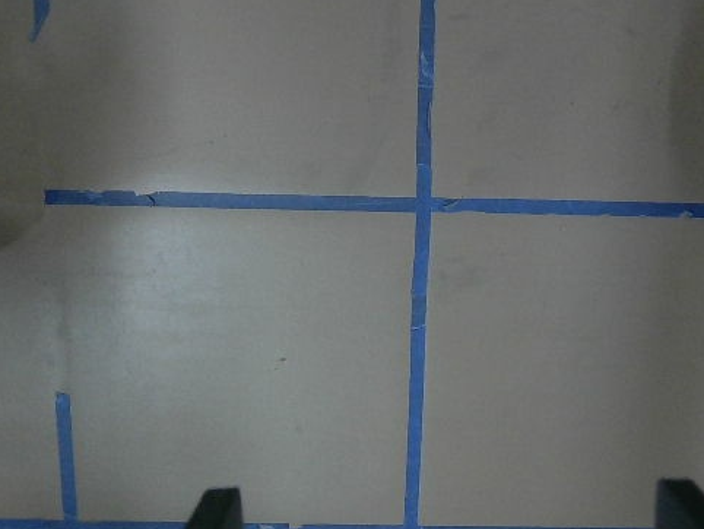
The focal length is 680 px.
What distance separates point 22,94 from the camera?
44.2 cm

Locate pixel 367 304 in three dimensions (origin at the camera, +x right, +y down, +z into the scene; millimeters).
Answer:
(10, 27, 460)

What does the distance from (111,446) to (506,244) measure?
0.308 meters

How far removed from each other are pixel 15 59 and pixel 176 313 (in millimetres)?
189

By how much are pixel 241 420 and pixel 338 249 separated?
139 mm

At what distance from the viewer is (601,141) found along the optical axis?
1.413ft

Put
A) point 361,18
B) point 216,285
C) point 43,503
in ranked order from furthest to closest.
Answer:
point 43,503, point 216,285, point 361,18

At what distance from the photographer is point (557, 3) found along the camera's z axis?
0.415 metres

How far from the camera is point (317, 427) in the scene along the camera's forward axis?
479mm

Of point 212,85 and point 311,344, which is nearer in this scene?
point 212,85

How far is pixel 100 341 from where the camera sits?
18.64 inches

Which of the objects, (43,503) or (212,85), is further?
(43,503)

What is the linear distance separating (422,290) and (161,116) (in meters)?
0.203

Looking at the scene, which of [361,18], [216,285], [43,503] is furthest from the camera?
[43,503]

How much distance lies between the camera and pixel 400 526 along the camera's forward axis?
492mm

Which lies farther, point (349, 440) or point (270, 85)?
point (349, 440)

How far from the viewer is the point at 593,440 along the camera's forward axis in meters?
0.473

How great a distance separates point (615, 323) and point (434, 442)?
15.0cm

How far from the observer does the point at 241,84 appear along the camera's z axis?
0.434m

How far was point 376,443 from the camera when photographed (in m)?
0.480

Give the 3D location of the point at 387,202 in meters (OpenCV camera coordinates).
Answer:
(0.024, -0.041, 0.445)

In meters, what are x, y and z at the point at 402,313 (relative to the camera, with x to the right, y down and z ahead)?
(0.034, 0.033, 0.460)

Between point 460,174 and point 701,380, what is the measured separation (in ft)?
0.732
